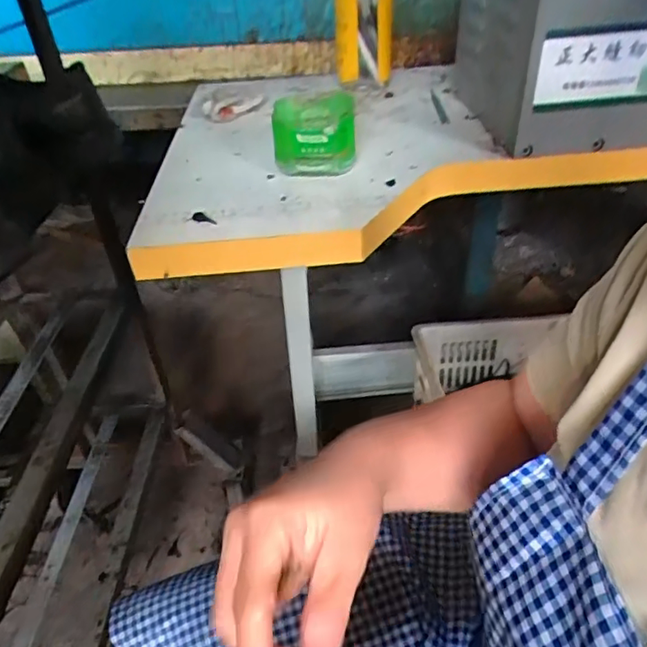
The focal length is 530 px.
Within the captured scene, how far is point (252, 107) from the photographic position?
761mm

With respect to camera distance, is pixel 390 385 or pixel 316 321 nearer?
pixel 390 385

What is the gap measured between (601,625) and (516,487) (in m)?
0.08

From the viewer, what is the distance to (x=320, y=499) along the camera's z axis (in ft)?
0.91

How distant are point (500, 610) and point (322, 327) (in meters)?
1.46

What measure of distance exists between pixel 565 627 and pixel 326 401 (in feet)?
3.08

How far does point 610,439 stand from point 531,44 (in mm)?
435

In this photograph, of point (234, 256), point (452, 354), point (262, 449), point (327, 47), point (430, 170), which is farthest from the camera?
point (262, 449)

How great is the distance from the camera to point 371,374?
3.936ft

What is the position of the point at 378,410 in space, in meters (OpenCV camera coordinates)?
(0.126, 0.199, 1.226)

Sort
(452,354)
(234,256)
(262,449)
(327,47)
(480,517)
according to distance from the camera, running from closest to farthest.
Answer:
(480,517), (234,256), (327,47), (452,354), (262,449)

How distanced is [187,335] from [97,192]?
3.082 ft

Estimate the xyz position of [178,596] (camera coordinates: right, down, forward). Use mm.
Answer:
(-134, 254, 495)

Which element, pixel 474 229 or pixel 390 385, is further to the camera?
pixel 474 229

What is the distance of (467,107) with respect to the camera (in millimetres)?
718

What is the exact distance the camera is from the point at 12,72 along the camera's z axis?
1.12 metres

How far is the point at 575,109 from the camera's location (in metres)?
0.56

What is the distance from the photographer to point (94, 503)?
1.18 metres

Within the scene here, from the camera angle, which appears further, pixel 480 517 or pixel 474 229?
pixel 474 229

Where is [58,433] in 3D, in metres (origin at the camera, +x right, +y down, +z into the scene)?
(-0.304, 0.127, 0.613)

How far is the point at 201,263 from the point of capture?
20.29 inches

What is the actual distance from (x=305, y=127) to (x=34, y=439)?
110.5cm

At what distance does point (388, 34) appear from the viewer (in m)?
0.76
